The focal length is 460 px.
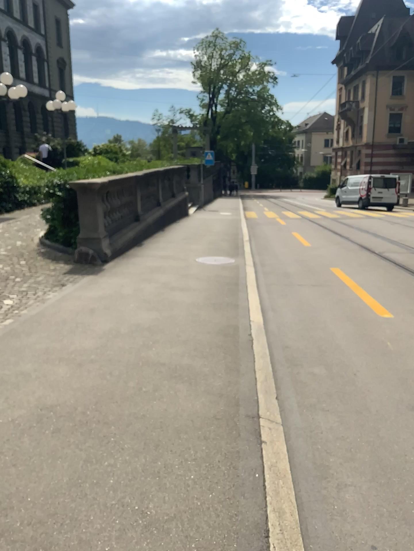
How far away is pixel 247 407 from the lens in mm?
2936

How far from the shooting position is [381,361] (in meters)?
3.80

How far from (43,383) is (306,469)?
184 cm

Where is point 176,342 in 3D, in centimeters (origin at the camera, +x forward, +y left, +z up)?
(399, 25, -63)

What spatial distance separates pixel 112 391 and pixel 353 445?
5.07ft

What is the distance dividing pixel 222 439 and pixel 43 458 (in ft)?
3.08

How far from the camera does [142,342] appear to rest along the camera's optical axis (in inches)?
156

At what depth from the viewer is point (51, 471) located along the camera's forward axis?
7.31 feet

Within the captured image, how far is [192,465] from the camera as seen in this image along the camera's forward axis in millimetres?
2299

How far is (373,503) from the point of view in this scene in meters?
2.16

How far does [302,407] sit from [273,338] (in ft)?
3.95

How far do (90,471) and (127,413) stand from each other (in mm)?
578

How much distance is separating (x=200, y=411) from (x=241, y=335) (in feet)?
4.80

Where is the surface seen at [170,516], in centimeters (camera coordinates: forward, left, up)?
(195, 15, -105)

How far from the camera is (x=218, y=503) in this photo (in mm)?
2037

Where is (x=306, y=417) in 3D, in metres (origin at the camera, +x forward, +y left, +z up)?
(2.94, -0.64, -0.95)

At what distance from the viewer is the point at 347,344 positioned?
4.13 metres

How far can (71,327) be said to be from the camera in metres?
4.37
